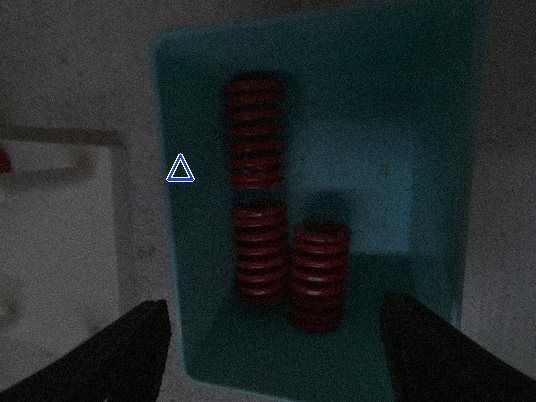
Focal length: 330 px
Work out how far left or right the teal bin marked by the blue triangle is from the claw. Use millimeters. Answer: 37 millimetres to the left
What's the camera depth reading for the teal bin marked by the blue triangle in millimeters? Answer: 133 millimetres
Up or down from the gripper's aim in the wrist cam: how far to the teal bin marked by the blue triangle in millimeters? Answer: 24 millimetres up
